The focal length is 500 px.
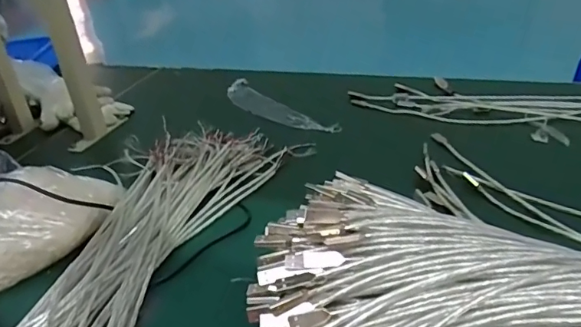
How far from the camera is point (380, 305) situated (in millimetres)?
357

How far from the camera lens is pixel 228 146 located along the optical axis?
2.387ft

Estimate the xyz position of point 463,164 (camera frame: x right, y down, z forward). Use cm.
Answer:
(22.7, 0.2, 65.6)

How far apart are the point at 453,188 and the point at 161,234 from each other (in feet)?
1.166

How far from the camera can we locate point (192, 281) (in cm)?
53.4

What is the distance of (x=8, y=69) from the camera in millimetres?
875

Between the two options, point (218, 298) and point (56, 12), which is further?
point (56, 12)

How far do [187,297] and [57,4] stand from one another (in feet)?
1.646

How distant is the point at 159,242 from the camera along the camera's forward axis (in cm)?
55.1

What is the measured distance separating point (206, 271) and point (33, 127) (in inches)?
22.08

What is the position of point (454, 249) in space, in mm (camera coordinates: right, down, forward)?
(125, 65, 378)

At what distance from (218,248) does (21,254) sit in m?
0.210

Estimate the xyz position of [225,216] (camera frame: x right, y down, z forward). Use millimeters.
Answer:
(-80, 65, 616)

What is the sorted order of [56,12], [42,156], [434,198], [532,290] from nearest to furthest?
[532,290], [434,198], [56,12], [42,156]

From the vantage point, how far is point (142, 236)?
1.835 feet

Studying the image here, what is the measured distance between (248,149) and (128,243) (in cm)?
23.7

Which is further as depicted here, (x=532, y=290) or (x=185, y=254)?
(x=185, y=254)

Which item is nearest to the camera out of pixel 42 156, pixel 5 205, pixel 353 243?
pixel 353 243

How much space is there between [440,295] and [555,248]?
0.099m

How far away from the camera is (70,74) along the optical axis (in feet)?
2.568

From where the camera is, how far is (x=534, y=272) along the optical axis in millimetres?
347

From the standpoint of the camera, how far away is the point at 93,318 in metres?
0.471

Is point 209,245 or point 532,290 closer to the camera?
point 532,290
